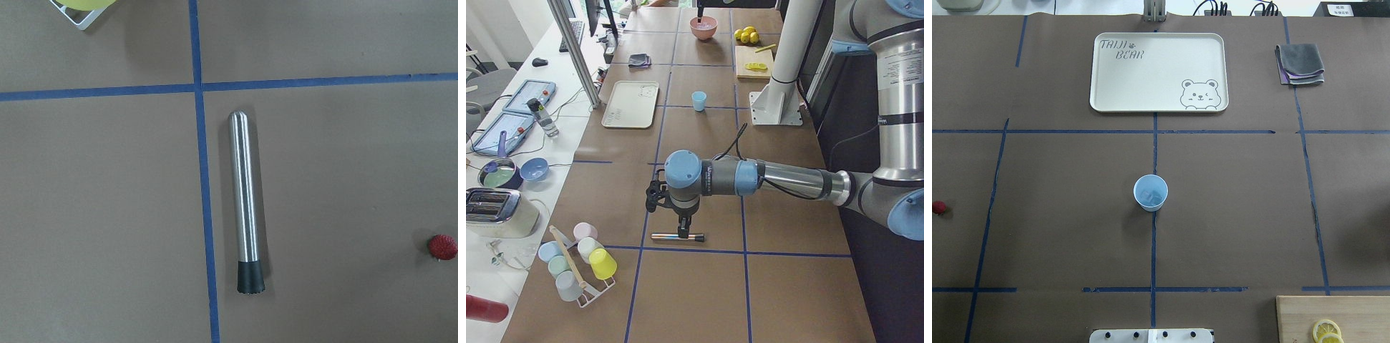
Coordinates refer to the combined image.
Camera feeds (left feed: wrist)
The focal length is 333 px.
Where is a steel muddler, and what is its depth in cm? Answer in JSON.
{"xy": [244, 203], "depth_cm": 38.3}
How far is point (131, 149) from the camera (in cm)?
38.7
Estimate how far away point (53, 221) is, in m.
0.378
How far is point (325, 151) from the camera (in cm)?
40.7
